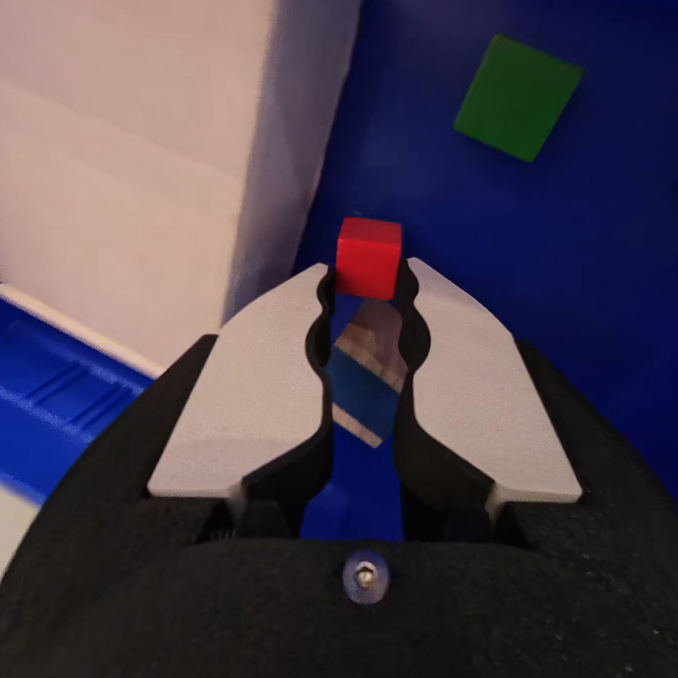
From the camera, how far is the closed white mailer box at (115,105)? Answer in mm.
114
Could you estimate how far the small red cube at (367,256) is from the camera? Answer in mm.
122
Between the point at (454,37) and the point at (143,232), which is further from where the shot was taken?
point at (143,232)
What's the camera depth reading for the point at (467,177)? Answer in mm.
136
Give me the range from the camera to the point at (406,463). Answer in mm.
76
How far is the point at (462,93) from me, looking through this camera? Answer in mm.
122
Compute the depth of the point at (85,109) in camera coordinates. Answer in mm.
118
